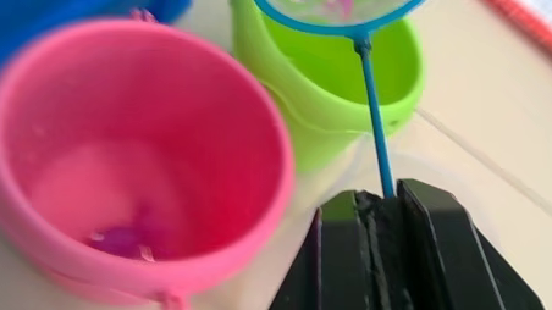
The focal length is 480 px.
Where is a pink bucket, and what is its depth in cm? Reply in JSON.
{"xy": [128, 136], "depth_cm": 24.5}
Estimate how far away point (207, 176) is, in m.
0.25
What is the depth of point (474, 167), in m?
0.40
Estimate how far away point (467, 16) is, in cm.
49.9
